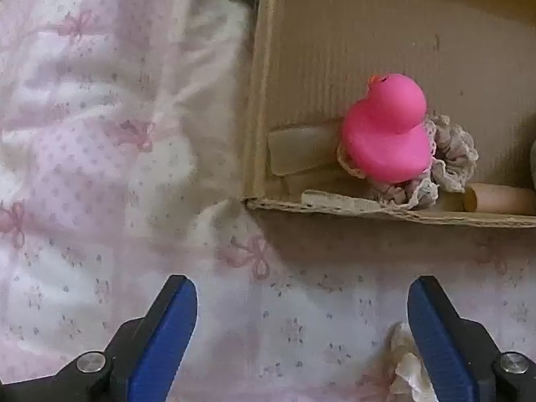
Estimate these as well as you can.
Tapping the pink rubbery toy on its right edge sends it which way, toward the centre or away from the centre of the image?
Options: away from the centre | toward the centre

toward the centre

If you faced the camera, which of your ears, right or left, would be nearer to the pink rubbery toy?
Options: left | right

left

